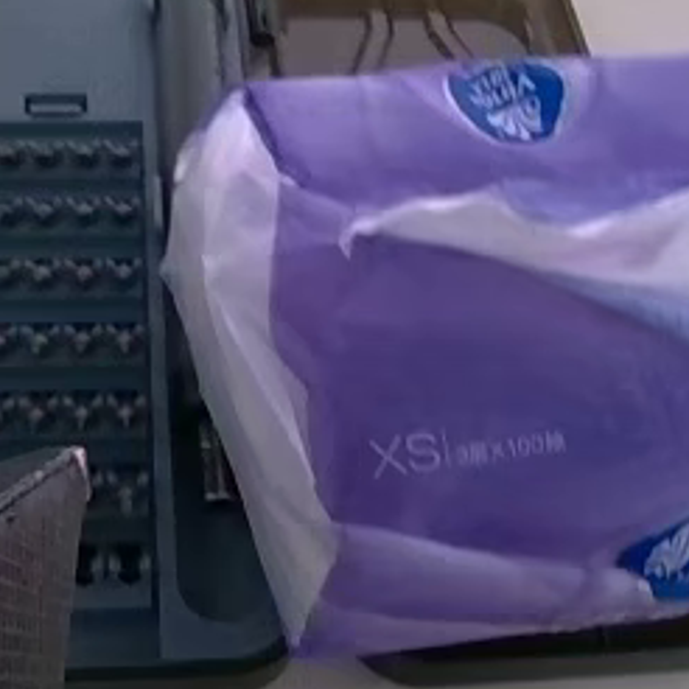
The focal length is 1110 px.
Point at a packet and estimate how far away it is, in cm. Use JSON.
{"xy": [575, 354], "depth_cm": 15.1}
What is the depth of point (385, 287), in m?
0.152
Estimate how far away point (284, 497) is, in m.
0.160
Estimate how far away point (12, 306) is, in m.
0.213
